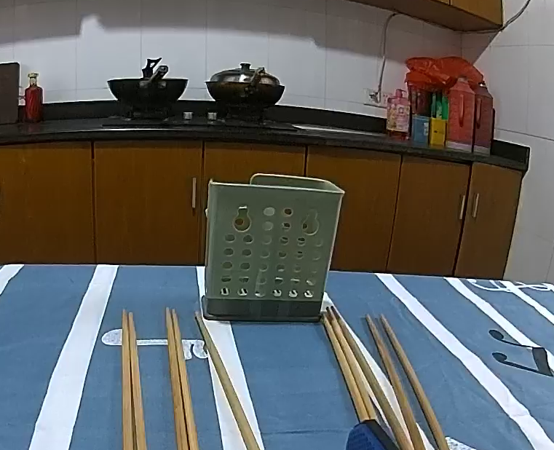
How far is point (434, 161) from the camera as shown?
1.82 meters

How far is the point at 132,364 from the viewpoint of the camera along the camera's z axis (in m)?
0.34

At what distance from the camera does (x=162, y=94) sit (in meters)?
1.63

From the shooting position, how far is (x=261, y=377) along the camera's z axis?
0.36 meters

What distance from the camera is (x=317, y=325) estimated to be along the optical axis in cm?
47.4

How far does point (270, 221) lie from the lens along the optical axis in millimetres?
438

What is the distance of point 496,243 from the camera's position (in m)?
2.04

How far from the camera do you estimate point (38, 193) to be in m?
1.39

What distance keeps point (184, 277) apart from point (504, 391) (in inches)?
15.64

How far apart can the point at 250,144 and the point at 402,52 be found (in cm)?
124.8

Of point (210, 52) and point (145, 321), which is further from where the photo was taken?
point (210, 52)

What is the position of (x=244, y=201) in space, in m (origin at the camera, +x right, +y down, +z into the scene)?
(-0.030, -0.022, 0.425)

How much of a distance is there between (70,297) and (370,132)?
6.789ft

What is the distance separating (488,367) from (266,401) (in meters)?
0.26

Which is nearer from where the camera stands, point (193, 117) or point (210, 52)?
point (193, 117)

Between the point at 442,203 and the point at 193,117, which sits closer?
the point at 193,117

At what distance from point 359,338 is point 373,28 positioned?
7.003 feet

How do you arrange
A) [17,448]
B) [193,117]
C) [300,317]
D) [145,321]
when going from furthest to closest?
[193,117], [300,317], [145,321], [17,448]

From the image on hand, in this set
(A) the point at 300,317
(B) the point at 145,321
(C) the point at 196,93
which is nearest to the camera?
(B) the point at 145,321

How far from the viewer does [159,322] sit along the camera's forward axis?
0.43 m

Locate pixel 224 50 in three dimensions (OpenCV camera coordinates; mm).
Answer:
(-206, -825, 2007)

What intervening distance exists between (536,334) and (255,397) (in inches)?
16.80

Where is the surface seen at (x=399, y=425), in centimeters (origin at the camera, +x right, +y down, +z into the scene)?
(10.1, 14.7, 31.4)
